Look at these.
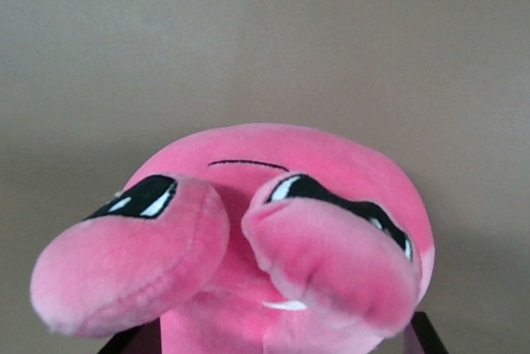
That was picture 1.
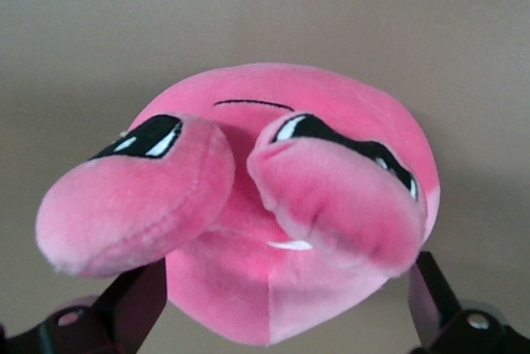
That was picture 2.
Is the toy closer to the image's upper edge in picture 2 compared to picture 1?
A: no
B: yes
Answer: B
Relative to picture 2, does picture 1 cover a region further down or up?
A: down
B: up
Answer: B
